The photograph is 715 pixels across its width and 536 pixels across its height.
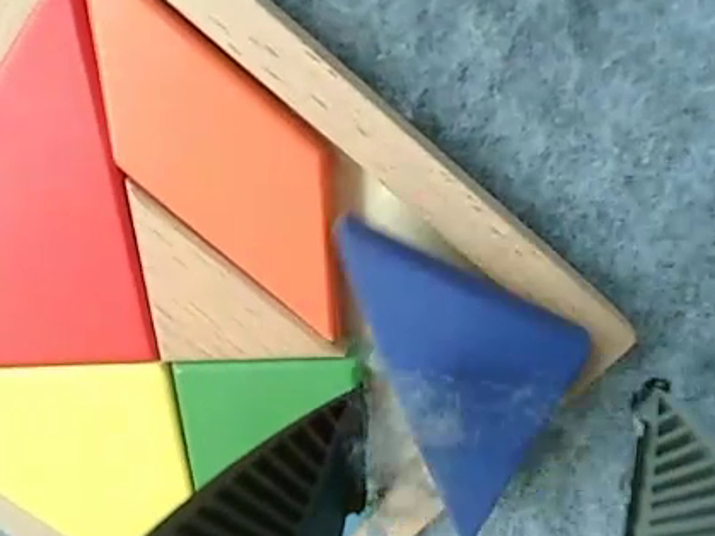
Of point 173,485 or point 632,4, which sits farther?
point 173,485

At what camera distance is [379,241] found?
0.129 metres

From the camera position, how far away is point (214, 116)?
128 millimetres

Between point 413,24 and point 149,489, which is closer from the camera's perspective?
point 413,24

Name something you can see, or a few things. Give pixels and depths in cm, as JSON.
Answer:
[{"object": "square wooden tray", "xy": [282, 60], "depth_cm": 12.4}, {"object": "blue triangle", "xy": [459, 376], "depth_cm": 13.2}, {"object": "yellow triangle", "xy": [43, 436], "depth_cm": 15.3}, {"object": "red triangle", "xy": [16, 231], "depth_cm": 13.9}]

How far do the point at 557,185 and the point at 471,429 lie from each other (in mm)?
46

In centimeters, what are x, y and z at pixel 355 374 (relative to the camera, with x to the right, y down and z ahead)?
(0.0, 2.0, 14.2)

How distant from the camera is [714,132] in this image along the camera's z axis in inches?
5.05

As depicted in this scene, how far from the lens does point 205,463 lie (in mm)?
151

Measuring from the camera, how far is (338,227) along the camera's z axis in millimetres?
131

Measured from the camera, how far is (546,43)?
126 mm

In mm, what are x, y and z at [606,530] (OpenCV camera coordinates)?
(52, 55, 157)

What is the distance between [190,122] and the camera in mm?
128

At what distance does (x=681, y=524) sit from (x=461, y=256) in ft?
0.188

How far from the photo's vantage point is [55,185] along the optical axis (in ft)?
0.443

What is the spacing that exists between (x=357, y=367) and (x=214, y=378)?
1.06 inches

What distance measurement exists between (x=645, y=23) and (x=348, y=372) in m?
0.078
